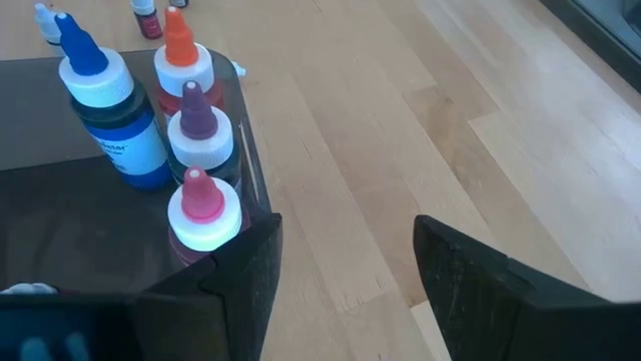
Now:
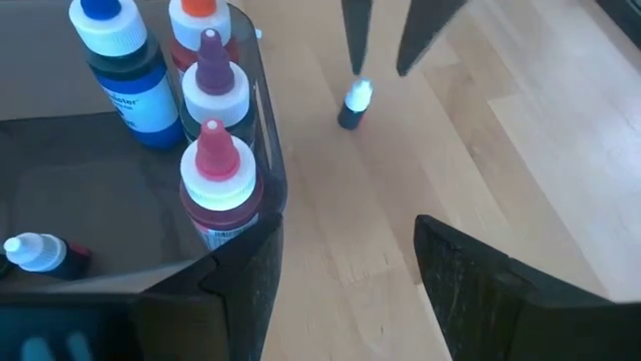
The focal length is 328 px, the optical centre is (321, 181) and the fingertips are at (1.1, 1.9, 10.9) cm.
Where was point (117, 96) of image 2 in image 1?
[106, 143]
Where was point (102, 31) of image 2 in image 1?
[90, 86]
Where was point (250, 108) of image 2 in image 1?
[235, 149]
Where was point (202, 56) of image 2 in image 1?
[185, 106]
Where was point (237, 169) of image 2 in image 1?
[222, 212]
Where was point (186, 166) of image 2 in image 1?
[173, 211]
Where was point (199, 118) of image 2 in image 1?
[186, 162]
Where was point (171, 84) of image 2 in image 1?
[159, 128]
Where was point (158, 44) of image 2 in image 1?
[145, 91]
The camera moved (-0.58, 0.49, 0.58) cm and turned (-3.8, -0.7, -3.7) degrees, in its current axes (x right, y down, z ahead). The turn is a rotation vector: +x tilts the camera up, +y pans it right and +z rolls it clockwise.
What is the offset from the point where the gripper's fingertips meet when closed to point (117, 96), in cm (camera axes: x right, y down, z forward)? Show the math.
In image 1: (106, 143)
Lens distortion: small, but the parallax is too slight for a reliable depth
Depth by eye: about 16.9 cm
Right of the camera = (x - centre x) * depth / focal length = (117 - 321) * 16.9 / 328 = -10.5 cm
Down from the camera = (y - centre y) * depth / focal length = (96 - 181) * 16.9 / 328 = -4.4 cm
Offset = (right, down, depth) - fingertips = (-10.5, -4.4, 16.9) - (1.1, 1.9, 10.9) = (-11.6, -6.3, 6.0) cm
Between the fingers? no
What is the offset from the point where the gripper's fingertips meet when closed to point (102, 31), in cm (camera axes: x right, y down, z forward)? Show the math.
In image 1: (90, 86)
Lens distortion: small
With the camera's turn undone = (90, 86) rotated by (3.8, 0.7, 3.7) degrees = (98, 48)
Disparity in y = 48 - 31 = 17 px
Pixels from centre = 48 - 181 = -133 px
Depth = (focal length * move down - pixels from centre * move ahead) / disparity = (328 * 0.49 - (-133) * 0.58) / 17 = (160.72 - (-77.14)) / 17 = 237.86 / 17 = 14.0 cm
Right of the camera: about -9.5 cm
Down from the camera: about -6.5 cm
Offset = (right, down, depth) - fingertips = (-9.5, -6.5, 14.0) - (1.1, 1.9, 10.9) = (-10.6, -8.4, 3.1) cm
Between the fingers? no
